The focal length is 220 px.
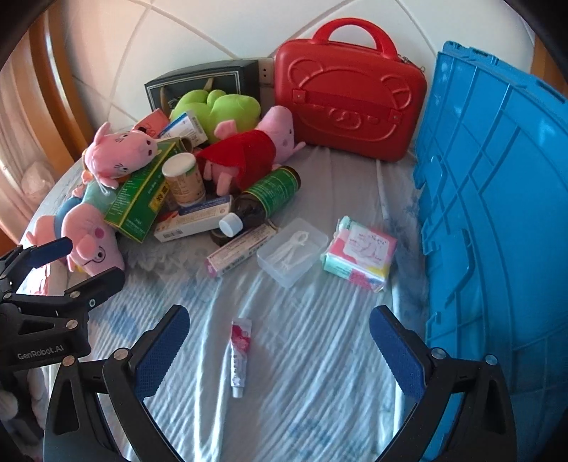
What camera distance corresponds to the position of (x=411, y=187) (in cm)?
38.0

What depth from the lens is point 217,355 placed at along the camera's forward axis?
22.8cm

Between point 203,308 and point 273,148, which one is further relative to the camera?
point 273,148

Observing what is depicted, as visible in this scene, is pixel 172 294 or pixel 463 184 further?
pixel 172 294

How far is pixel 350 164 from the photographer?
0.413 meters

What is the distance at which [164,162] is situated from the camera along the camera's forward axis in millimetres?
278

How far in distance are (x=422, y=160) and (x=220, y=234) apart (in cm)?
31.3

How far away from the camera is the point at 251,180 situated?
317 mm

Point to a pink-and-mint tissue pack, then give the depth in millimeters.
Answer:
(359, 254), 251 millimeters

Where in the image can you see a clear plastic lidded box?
(291, 250)

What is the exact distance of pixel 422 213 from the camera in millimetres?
323

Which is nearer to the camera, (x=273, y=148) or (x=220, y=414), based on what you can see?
(x=220, y=414)

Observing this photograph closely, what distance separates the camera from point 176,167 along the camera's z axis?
268 mm

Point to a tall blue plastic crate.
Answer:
(497, 213)

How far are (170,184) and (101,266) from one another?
0.522ft

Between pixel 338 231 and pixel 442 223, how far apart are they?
0.131 metres

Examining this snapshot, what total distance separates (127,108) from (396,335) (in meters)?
0.932

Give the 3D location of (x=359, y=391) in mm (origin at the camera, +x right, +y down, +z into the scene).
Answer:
(93, 173, 200)

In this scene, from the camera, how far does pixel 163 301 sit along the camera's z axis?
0.266 m

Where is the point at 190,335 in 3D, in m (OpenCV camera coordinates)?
(-0.113, 0.116, 0.242)

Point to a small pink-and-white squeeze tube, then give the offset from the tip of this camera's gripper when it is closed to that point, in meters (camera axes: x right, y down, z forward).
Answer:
(238, 355), offset (-0.048, 0.092, 0.095)
